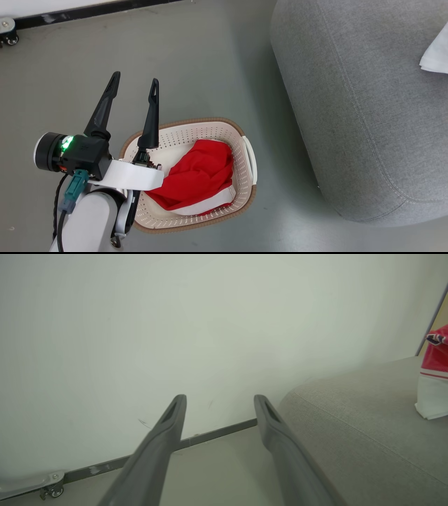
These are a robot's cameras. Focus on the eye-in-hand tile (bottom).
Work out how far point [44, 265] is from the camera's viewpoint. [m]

0.381 m.

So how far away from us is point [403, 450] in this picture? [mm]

309 mm.

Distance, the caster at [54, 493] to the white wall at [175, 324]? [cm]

70.5 cm.

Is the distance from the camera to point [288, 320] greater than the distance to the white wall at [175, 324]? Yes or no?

Yes.

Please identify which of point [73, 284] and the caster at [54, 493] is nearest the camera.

Point [73, 284].

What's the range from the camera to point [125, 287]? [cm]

46.8 cm.

